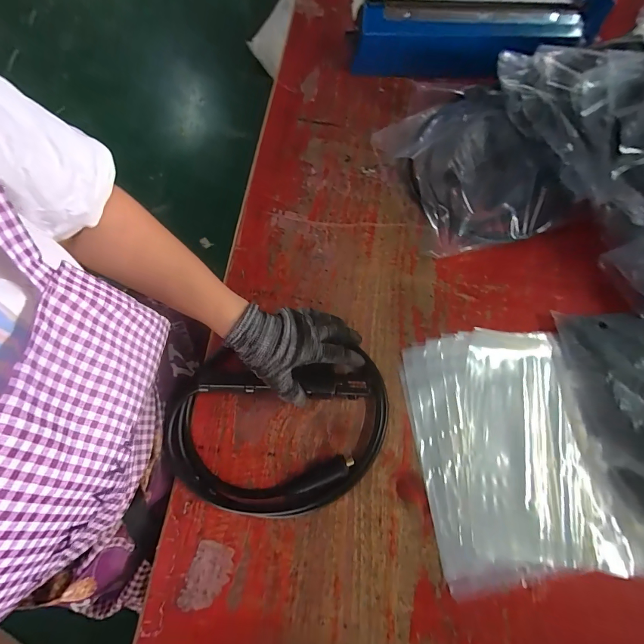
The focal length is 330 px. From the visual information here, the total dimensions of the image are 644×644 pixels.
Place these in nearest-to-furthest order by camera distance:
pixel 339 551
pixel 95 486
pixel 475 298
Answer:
pixel 95 486 < pixel 339 551 < pixel 475 298

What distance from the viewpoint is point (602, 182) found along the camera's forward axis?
1.482 ft

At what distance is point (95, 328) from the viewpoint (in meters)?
0.237

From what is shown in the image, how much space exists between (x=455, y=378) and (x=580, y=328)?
0.563 feet

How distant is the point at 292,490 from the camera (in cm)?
37.5

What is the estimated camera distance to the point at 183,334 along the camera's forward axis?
0.492 meters

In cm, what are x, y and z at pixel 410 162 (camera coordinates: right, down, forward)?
(11.9, -21.3, 44.6)

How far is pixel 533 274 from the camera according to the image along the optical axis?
1.569 ft

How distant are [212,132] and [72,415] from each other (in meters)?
1.700

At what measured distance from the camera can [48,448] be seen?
19.4cm

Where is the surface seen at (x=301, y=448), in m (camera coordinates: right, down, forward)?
(-0.025, 0.150, 0.396)

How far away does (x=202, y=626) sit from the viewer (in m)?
0.341

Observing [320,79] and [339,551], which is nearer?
[339,551]

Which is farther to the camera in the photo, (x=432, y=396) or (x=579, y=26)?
(x=579, y=26)

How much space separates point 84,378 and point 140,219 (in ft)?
0.590

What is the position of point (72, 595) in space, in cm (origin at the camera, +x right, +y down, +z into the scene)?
(-24.5, 27.0, 32.8)

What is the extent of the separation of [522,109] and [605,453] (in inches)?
19.55

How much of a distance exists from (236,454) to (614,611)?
18.07 inches

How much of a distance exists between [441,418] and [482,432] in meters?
0.051

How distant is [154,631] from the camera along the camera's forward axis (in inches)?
13.26

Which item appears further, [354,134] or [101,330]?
[354,134]

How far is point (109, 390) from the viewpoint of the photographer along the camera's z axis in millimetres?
239

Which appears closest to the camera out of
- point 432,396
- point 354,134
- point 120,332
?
point 120,332
